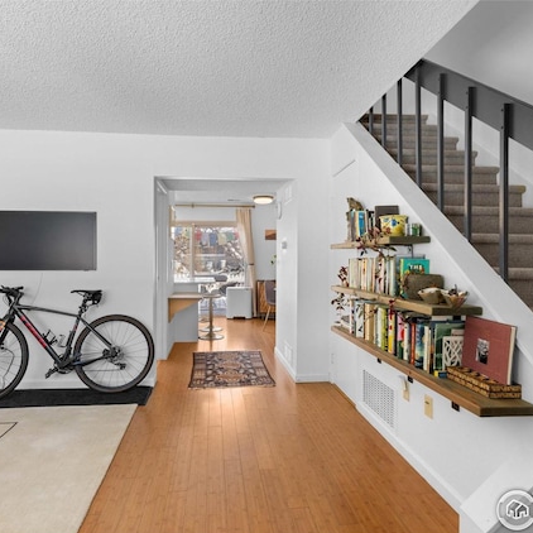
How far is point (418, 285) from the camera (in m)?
2.215
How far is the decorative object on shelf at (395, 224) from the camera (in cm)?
253.9
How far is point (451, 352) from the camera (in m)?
1.998
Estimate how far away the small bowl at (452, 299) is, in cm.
194.9
